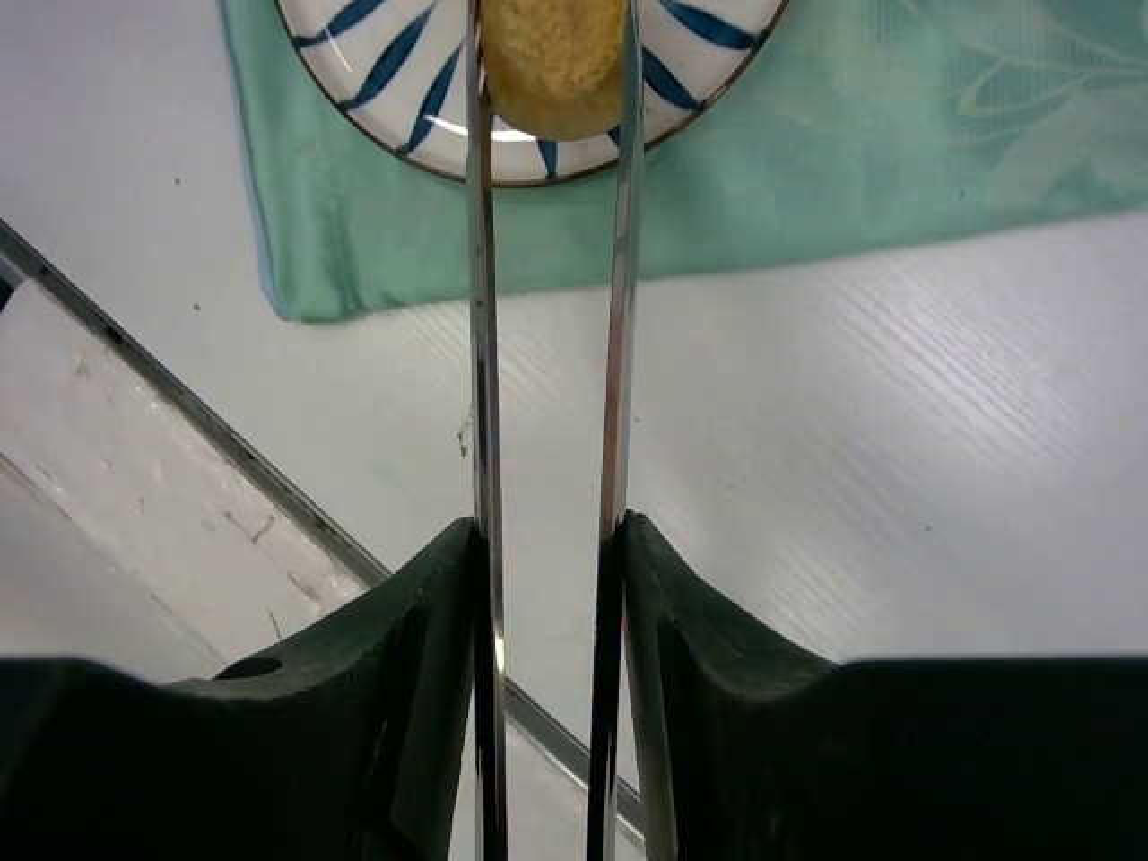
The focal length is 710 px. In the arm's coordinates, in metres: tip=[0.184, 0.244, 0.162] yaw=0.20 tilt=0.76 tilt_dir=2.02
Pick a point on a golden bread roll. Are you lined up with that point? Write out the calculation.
Golden bread roll: pixel (551, 52)
Where the gripper would land, going straight down: (645, 435)
Error right in the image: about -0.007 m
Error up in the image: about 0.106 m
Image right, in the arm's axes = (cos(yaw), sin(yaw)) = (cos(0.20), sin(0.20)) = (0.980, 0.199)
Image up, in the arm's axes = (-sin(yaw), cos(yaw)) = (-0.199, 0.980)
Move = error right * image right + error up * image up = -0.007 * (0.980, 0.199) + 0.106 * (-0.199, 0.980) = (-0.028, 0.102) m
Target = tip + move = (0.184, 0.244) + (-0.028, 0.102) = (0.156, 0.346) m
Distance to move = sqrt((-0.028)^2 + 0.102^2) = 0.106 m
Lined up (within 0.02 m)? 0.106 >= 0.02, so no
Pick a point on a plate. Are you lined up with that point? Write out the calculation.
Plate: pixel (384, 58)
Where the gripper would land, going straight down: (645, 435)
Error right in the image: about -0.096 m
Error up in the image: about 0.144 m
Image right, in the arm's axes = (cos(yaw), sin(yaw)) = (cos(0.20), sin(0.20)) = (0.980, 0.199)
Image up, in the arm's axes = (-sin(yaw), cos(yaw)) = (-0.199, 0.980)
Move = error right * image right + error up * image up = -0.096 * (0.980, 0.199) + 0.144 * (-0.199, 0.980) = (-0.123, 0.122) m
Target = tip + move = (0.184, 0.244) + (-0.123, 0.122) = (0.061, 0.366) m
Distance to move = sqrt((-0.123)^2 + 0.122^2) = 0.173 m
Lined up (within 0.02 m)? 0.173 >= 0.02, so no
